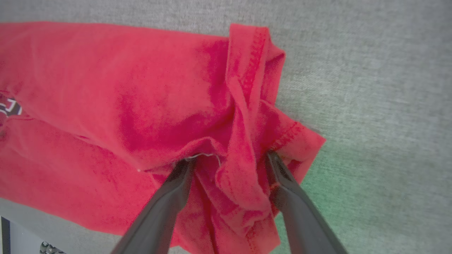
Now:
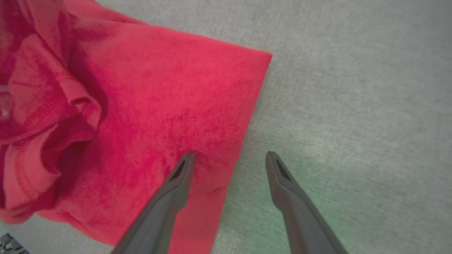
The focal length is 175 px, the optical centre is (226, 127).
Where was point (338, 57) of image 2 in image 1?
out of view
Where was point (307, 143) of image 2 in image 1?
[303, 73]
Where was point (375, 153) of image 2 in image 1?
[397, 66]
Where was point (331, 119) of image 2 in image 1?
[331, 33]
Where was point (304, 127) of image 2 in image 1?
[295, 52]
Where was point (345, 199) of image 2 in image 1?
[361, 133]
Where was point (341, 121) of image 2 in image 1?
[344, 33]
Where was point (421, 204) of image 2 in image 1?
out of view
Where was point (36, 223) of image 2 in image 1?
[43, 224]
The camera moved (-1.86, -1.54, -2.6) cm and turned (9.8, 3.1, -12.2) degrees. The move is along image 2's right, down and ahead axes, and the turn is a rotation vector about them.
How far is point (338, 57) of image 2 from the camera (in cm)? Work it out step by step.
In image 1: out of view, so can't triangulate
Depth ≈ 13.4 cm
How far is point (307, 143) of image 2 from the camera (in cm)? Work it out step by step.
In image 1: (303, 73)
Lens distortion: small
Without the rotation = (303, 73) rotated by (-9.8, -3.1, 12.2) degrees = (296, 120)
Disparity in y = 120 - 143 = -23 px
Pixels from centre = 120 - 127 = -7 px
Depth = (focal length · move down - pixels from centre · move ahead) / disparity = (175 · (-1.54) - (-7) · (-2.6)) / (-23) = (-269.5 - 18.2) / (-23) = -287.7 / (-23) = 12.5 cm
